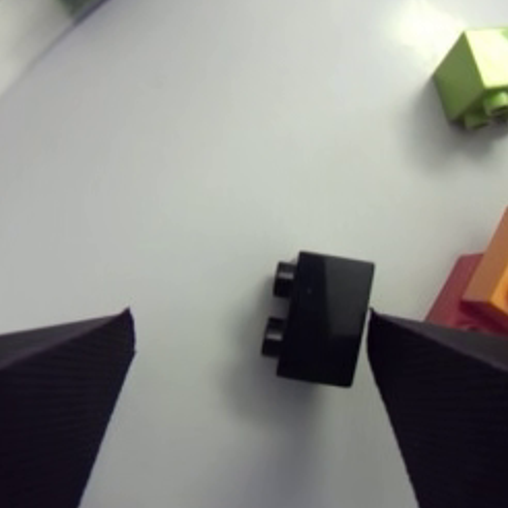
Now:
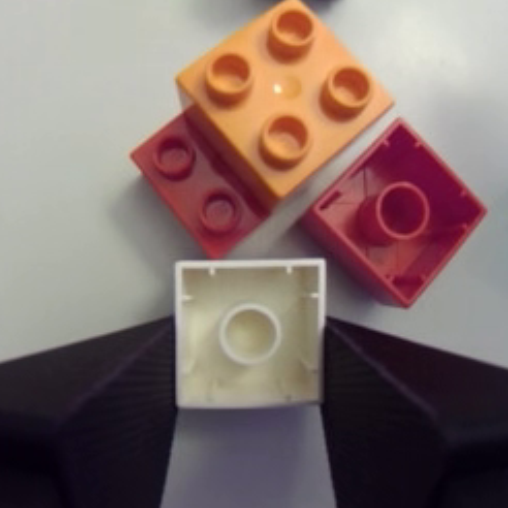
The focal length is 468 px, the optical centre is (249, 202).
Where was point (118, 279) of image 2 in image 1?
hidden
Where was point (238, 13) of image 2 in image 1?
[443, 152]
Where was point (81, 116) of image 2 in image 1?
hidden
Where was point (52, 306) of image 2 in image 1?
[349, 444]
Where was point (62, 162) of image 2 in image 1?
hidden
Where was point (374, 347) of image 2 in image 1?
on the gripper
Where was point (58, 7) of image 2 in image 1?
[273, 169]
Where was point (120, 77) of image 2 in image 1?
[364, 236]
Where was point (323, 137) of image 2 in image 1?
out of view
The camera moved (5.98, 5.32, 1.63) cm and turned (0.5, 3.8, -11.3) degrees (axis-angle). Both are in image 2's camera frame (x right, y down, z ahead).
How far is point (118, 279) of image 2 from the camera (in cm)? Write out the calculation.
Match in image 1: hidden, so can't triangulate
Depth by eye ≈ 11.7 cm
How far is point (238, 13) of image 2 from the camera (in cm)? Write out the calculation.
Match in image 1: (443, 152)
Lens distortion: too large to triangulate
Depth by eye ≈ 13.1 cm
